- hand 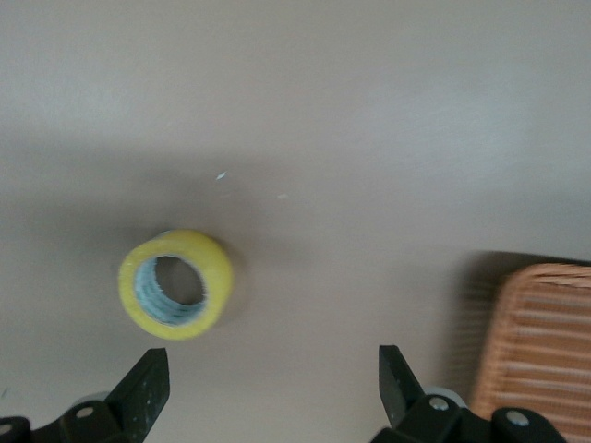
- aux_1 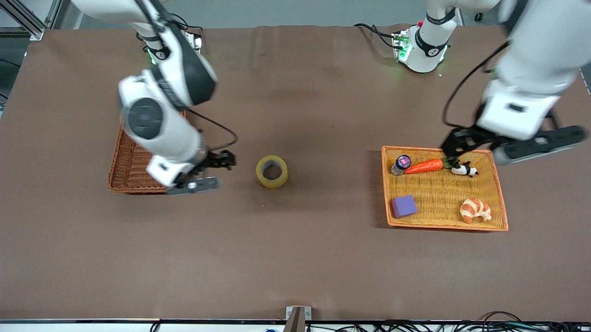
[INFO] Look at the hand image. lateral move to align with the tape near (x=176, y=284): left: 123 mm
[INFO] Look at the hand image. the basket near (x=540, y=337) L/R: right
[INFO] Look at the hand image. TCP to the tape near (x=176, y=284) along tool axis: 234 mm
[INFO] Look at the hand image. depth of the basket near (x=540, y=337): 394 mm
